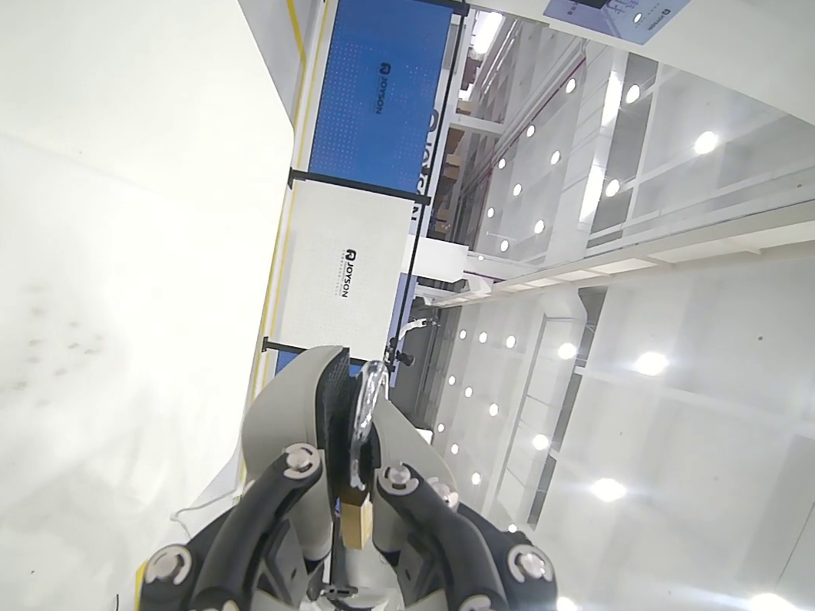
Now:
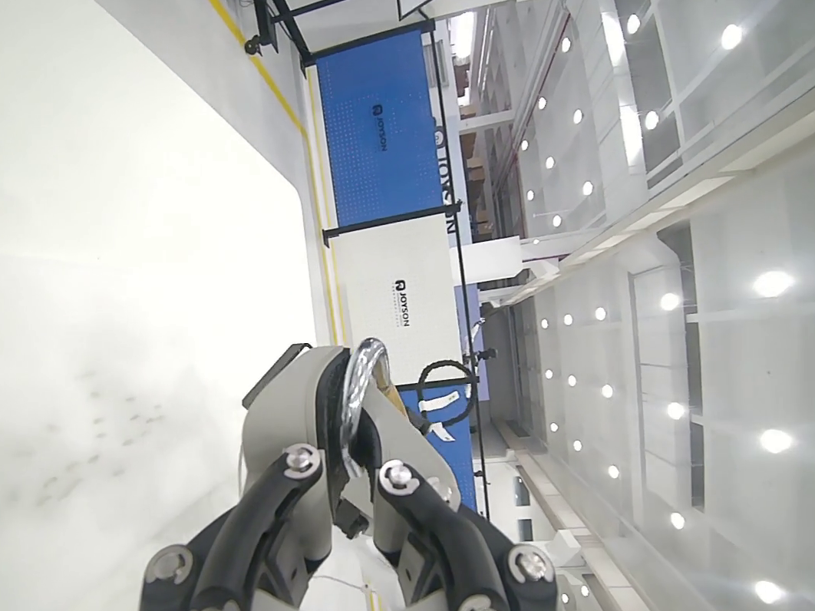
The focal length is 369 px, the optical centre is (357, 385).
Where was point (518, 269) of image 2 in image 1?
[457, 277]
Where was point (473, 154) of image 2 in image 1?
[454, 151]
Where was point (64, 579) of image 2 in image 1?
out of view
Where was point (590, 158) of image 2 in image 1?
[551, 200]
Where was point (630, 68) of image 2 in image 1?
[614, 133]
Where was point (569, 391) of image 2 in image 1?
[462, 400]
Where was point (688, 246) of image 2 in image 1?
[598, 309]
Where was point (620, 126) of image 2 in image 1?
[586, 182]
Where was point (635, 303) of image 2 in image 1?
[540, 342]
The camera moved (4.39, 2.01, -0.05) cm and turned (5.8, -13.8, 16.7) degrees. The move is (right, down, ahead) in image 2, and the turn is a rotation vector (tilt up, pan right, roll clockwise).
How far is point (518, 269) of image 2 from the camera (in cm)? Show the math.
Same point in image 1: (457, 277)
Lens distortion: small
Corrected for the turn = (457, 277) rotated by (-5.8, 13.8, -16.7) degrees = (521, 270)
Disparity in x = 521 - 518 = 3 px, too small to triangulate
Depth by eye ≈ 580.9 cm
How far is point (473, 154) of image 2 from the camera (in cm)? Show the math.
Same point in image 1: (454, 151)
Lens distortion: small
Corrected for the turn = (454, 151) rotated by (-5.8, 13.8, -16.7) degrees = (476, 155)
Disparity in x = 476 - 473 = 3 px, too small to triangulate
Depth by eye ≈ 636.2 cm
